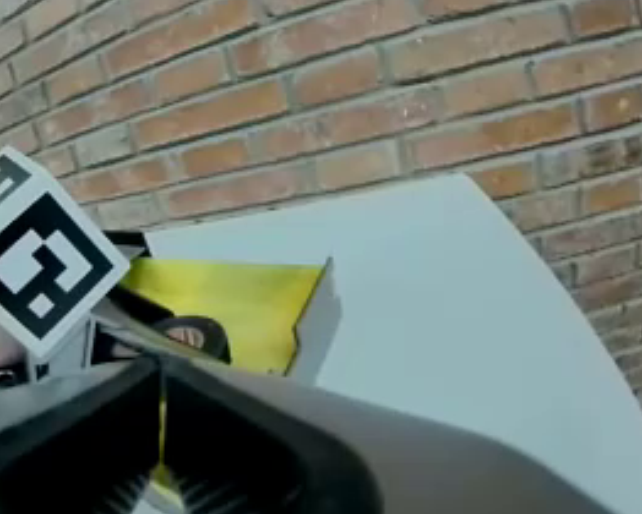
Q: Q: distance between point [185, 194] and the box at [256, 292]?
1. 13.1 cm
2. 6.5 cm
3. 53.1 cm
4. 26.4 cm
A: 4. 26.4 cm
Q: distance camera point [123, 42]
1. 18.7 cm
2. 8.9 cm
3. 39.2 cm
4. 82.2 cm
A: 3. 39.2 cm
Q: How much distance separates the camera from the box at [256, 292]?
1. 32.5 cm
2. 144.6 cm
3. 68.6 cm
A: 1. 32.5 cm
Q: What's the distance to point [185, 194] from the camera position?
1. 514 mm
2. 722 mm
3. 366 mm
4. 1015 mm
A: 1. 514 mm
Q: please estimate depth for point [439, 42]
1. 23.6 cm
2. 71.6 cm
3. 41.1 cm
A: 3. 41.1 cm
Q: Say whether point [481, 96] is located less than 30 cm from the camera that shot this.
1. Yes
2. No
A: 2. No
